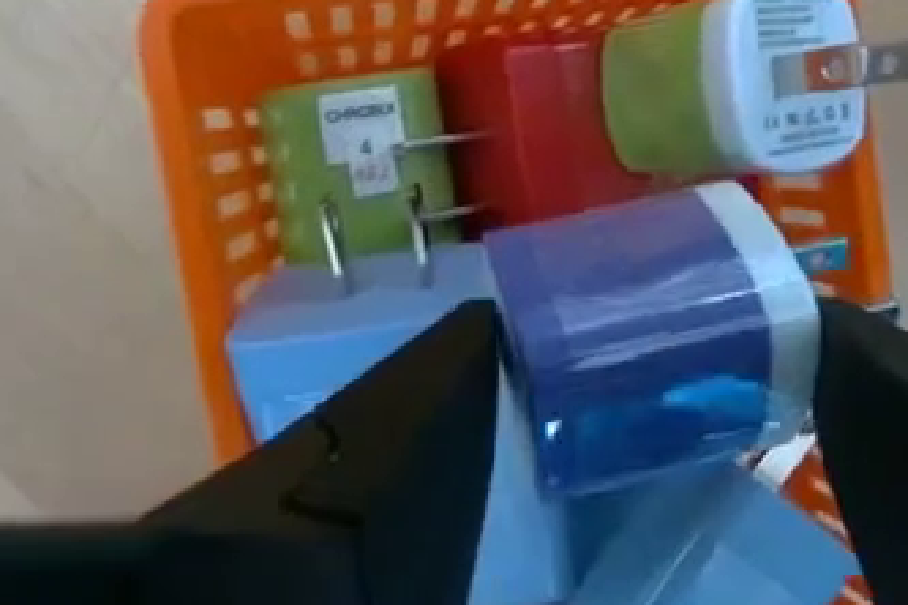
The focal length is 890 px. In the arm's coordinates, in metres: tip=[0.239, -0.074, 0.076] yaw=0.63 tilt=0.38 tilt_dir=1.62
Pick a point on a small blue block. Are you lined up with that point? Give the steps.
Small blue block: pixel (650, 358)
Spot straight below the gripper: (666, 338)
Offset right in the picture ≈ -0.005 m
Offset up in the picture ≈ 0.000 m
Picture right, in the arm's axes = (cos(yaw), sin(yaw)) = (cos(0.63), sin(0.63)) = (0.808, 0.589)
Picture up, in the arm's axes = (-sin(yaw), cos(yaw)) = (-0.589, 0.808)
Move = offset right × picture right + offset up × picture up = -0.005 × (0.808, 0.589) + 0.000 × (-0.589, 0.808) = (-0.004, -0.003) m
New position = tip + move = (0.239, -0.074) + (-0.004, -0.003) = (0.235, -0.077) m
Distance to move = √((-0.004)² + (-0.003)²) = 0.005 m
Lined up (within 0.02 m)? 0.005 < 0.02, so yes
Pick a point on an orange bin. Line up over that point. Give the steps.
Orange bin: pixel (230, 47)
Spot straight below the gripper: (666, 338)
Offset right in the picture ≈ -0.057 m
Offset up in the picture ≈ 0.039 m
Picture right, in the arm's axes = (cos(yaw), sin(yaw)) = (cos(0.63), sin(0.63)) = (0.808, 0.589)
Picture up, in the arm's axes = (-sin(yaw), cos(yaw)) = (-0.589, 0.808)
Move = offset right × picture right + offset up × picture up = -0.057 × (0.808, 0.589) + 0.039 × (-0.589, 0.808) = (-0.069, -0.002) m
New position = tip + move = (0.239, -0.074) + (-0.069, -0.002) = (0.170, -0.076) m
Distance to move = √((-0.069)² + (-0.002)²) = 0.069 m
Already lined up (within 0.02 m)? 0.069 ≥ 0.02, so no
